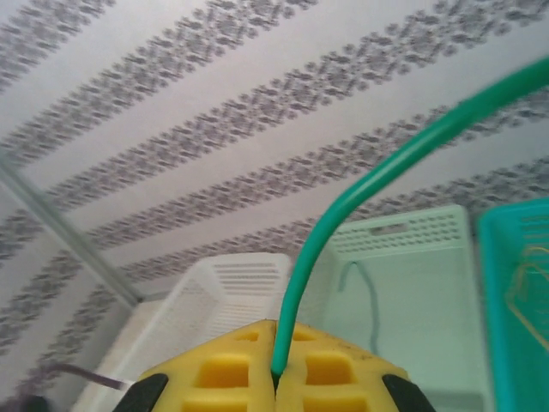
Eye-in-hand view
How much distance separates the camera from the spot at x=232, y=339, in centimeters? Digits only.
Answer:
7.8
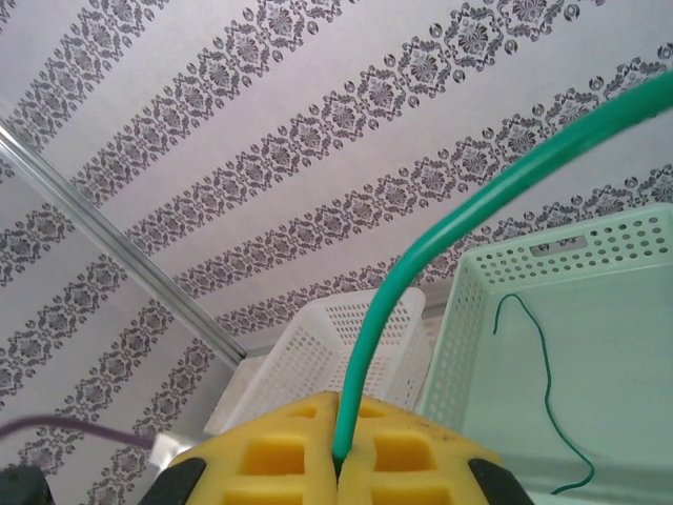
How much distance separates the camera from the spot at x=83, y=480, in centimeters? Digits only.
Answer:
70.1
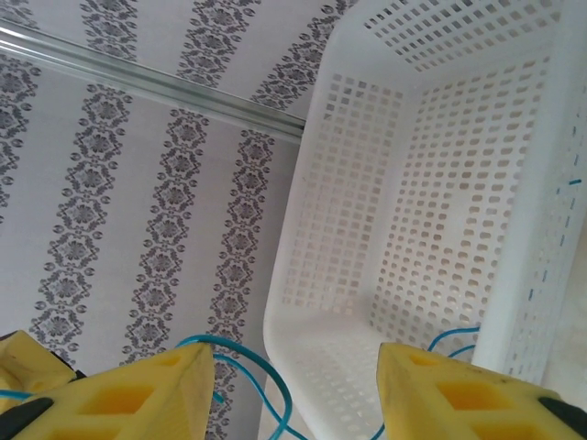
How much distance separates the camera from the spot at x=157, y=306, in centimeters? Digits only.
Answer:
61.9
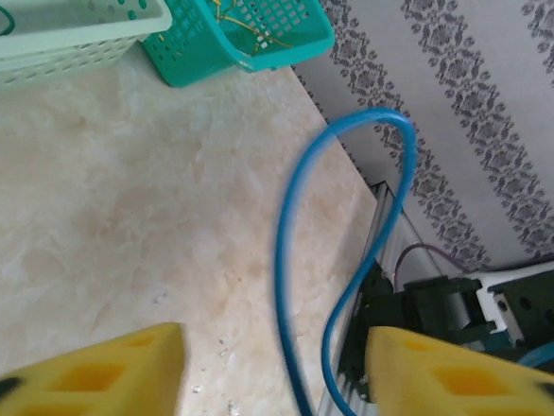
How much distance separates the camera from the spot at x=468, y=286, in centimeters? Digits only.
Answer:
42.0
